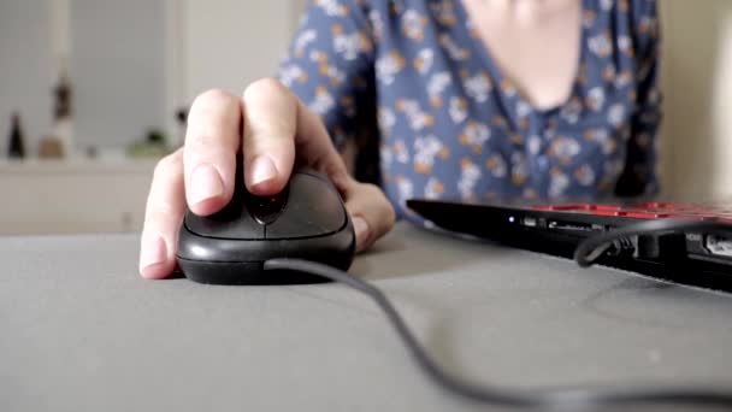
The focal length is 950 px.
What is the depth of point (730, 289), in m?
0.316
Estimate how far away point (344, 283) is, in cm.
31.4
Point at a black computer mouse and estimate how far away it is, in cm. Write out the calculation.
Location: (269, 234)
Edge pixels: (177, 255), (348, 216)
Size in the image = √((348 - 177)² + (255 - 216)²) = 175 px
True size ≈ 6.2 cm
Depth = focal length × true size / size in the image = 950 × 6.2 / 175 = 33.7 cm
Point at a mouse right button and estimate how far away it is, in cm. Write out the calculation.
Location: (308, 210)
Edge pixels: (266, 237), (336, 192)
Size in the image = √((336 - 266)² + (237 - 192)²) = 83 px
True size ≈ 3.0 cm
Depth = focal length × true size / size in the image = 950 × 3.0 / 83 = 34.3 cm
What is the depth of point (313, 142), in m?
0.455
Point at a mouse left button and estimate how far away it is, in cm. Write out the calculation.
Location: (226, 224)
Edge pixels: (186, 222), (263, 225)
Size in the image = √((263 - 186)² + (225 - 222)²) = 77 px
True size ≈ 2.7 cm
Depth = focal length × true size / size in the image = 950 × 2.7 / 77 = 33.3 cm
